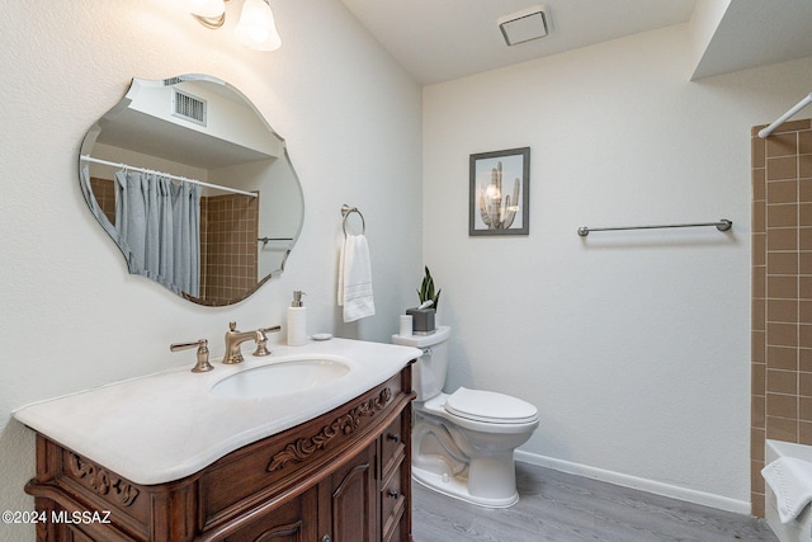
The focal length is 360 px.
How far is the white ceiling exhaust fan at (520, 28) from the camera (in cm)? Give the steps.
Opposite edges: (501, 34), (548, 18)
Real size ≈ 25.4 cm
Size in the image = √((548 - 501)² + (34 - 18)²) = 50 px
Distance from the camera = focal length · real size / size in the image = 360 · 25.4 / 50 = 182.9 cm
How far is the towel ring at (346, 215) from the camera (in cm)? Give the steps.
Opposite edges: (344, 204), (344, 236)
Real size ≈ 15.2 cm
Size in the image = 236 - 204 = 32 px
Distance from the camera = focal length · real size / size in the image = 360 · 15.2 / 32 = 171.0 cm
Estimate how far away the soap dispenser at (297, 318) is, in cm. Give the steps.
Opposite edges: (295, 290), (297, 346)
Real size ≈ 20.4 cm
Size in the image = √((297 - 295)² + (346 - 290)²) = 56 px
Distance from the camera = focal length · real size / size in the image = 360 · 20.4 / 56 = 131.1 cm
